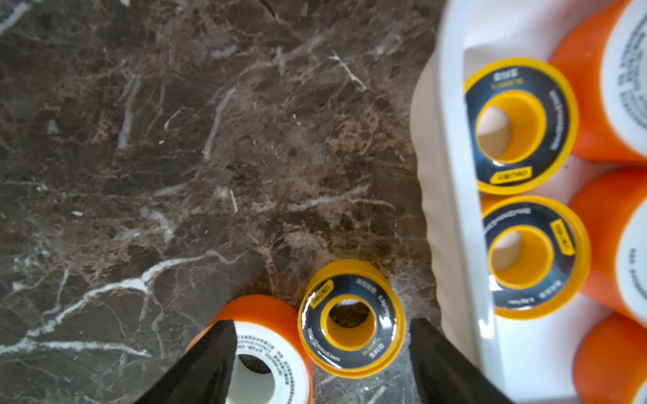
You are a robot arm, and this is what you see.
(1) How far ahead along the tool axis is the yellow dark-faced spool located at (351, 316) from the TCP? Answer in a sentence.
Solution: Projected onto the approach axis, the distance from the fingertips to the yellow dark-faced spool located at (351, 316) comes to 30 mm.
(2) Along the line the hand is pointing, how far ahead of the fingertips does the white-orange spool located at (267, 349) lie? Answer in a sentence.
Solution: The approach depth from the fingertips to the white-orange spool located at (267, 349) is about 11 mm.
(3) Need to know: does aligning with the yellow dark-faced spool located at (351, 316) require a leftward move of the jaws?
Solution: no
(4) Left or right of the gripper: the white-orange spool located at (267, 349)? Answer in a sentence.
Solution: The side of the gripper that the white-orange spool located at (267, 349) is on is the left.
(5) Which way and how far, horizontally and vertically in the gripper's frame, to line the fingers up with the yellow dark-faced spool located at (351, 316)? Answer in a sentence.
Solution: The in-plane displacement from the gripper axis to the yellow dark-faced spool located at (351, 316) amounts to 18 mm to the right and 32 mm down.
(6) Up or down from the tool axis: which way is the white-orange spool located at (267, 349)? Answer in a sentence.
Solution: In the gripper's frame, the vertical direction toward the white-orange spool located at (267, 349) is down.
